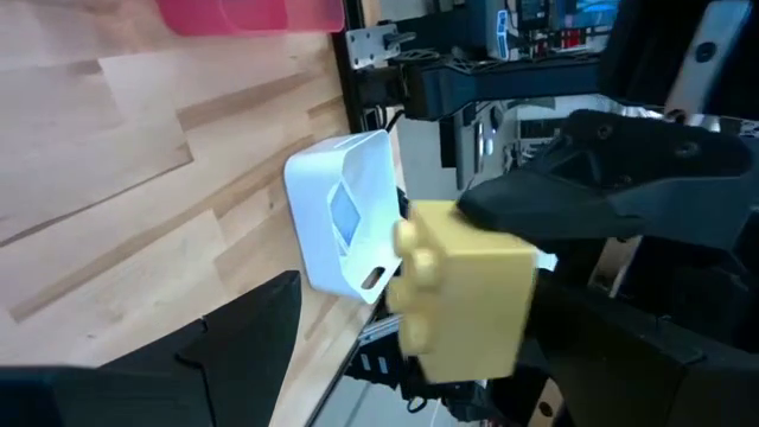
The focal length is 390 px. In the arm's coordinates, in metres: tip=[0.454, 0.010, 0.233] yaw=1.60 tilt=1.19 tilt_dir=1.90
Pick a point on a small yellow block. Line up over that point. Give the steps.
Small yellow block: at (461, 291)
Where the gripper would land: left of the picture
Error right in the picture ≈ -0.028 m, after correcting for the viewing angle (in raw pixels, the point is right of the landing spot)
Error up in the picture ≈ 0.007 m
Picture right, in the arm's axes = (cos(yaw), sin(yaw)) = (cos(1.60), sin(1.60)) = (-0.029, 1.000)
Picture up, in the arm's axes = (-sin(yaw), cos(yaw)) = (-1.000, -0.029)
Move = error right · picture right + error up · picture up = -0.028 · (-0.029, 1.000) + 0.007 · (-1.000, -0.029) = (-0.006, -0.028) m
Target = tip + move = (0.454, 0.010) + (-0.006, -0.028) = (0.448, -0.018) m
Distance to move = √((-0.006)² + (-0.028)²) = 0.029 m
Lined up before the move (within 0.02 m)? 0.029 ≥ 0.02, so no
